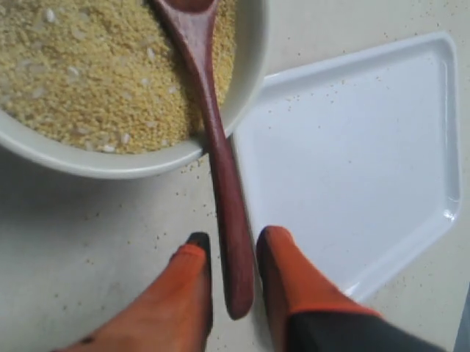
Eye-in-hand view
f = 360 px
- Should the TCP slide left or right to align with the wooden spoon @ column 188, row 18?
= left
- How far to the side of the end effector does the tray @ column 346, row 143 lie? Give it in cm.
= right 8.7
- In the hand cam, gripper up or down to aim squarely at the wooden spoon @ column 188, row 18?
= up
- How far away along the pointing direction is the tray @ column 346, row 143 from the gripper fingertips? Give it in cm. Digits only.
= 16.5
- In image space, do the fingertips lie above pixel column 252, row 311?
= yes
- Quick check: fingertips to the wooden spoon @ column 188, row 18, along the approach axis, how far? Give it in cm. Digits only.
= 5.0
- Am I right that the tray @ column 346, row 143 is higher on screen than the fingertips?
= yes
